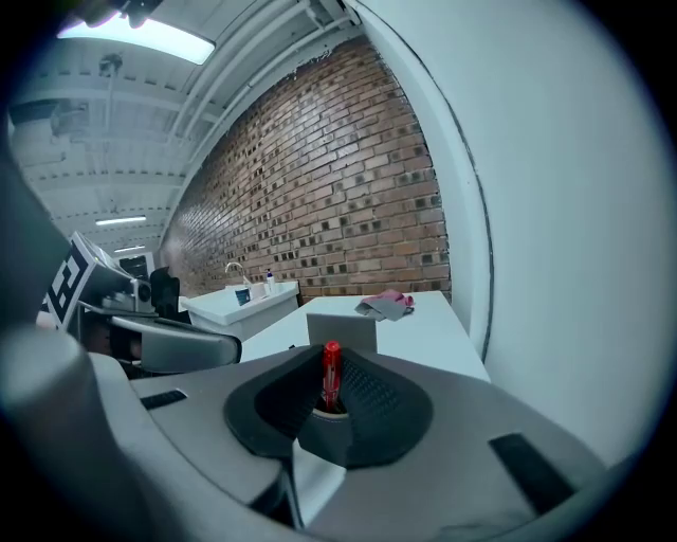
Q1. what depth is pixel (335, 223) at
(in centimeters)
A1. 83.0

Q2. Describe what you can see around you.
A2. My gripper is in the foreground, with a slim red object standing upright between its dark fingers. Beyond it is a white table with a pink and grey cloth on it, and a white sink with a faucet stands further left. A long brick wall runs behind them, under a white ceiling with pipes and bright lights.

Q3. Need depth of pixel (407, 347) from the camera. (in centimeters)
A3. 31.4

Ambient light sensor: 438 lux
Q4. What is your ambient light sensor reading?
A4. My ambient light sensor reads 438 lux.

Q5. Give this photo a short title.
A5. Gripper View Beside a Brick Wall

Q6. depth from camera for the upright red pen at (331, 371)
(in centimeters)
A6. 10.1

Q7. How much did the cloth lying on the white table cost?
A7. I can't tell what the cloth cost from a photo.

